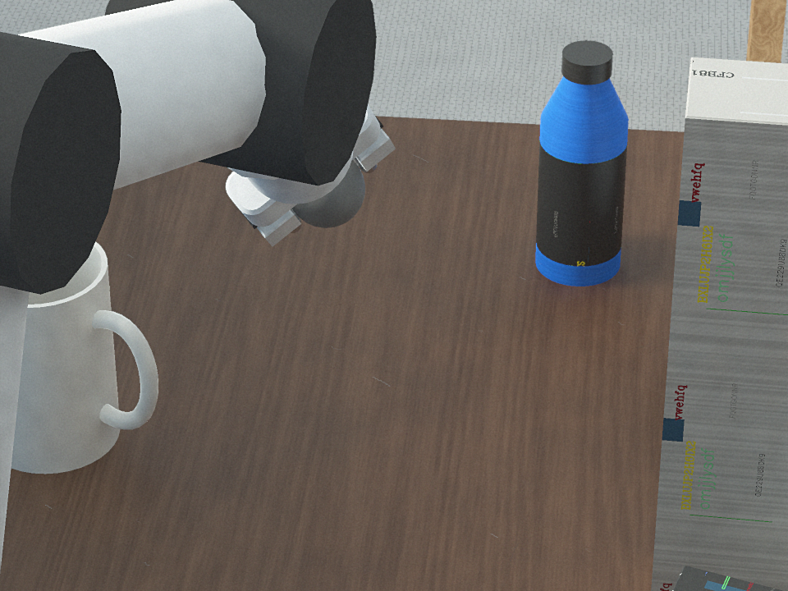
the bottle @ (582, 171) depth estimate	158 cm.
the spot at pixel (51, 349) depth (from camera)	143 cm.
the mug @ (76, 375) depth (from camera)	145 cm.
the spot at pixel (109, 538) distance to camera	143 cm.
